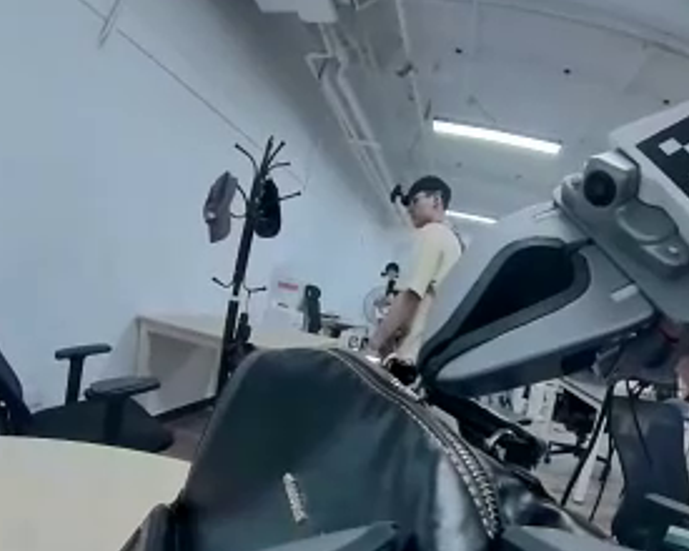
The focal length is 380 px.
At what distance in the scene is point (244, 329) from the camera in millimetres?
1833

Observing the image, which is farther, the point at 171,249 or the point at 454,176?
the point at 454,176

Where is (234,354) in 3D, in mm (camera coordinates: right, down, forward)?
(-523, 355, 1773)

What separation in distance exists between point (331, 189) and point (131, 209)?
9.777ft

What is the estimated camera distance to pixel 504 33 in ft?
9.494

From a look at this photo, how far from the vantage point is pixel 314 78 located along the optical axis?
372.7cm

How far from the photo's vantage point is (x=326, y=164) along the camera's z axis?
4501 millimetres

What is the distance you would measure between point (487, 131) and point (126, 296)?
305.7 cm

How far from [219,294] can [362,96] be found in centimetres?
220.9

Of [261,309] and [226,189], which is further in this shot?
[261,309]

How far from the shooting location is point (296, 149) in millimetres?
3742

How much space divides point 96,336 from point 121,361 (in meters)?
0.251

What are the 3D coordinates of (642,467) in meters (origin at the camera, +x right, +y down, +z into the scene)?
(1.167, 0.748, 1.066)

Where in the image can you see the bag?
[326,469]

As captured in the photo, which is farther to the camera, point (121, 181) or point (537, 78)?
point (537, 78)

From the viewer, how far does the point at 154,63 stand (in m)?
1.989

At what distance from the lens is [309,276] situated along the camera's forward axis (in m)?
4.644

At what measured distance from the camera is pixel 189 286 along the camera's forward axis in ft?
8.748
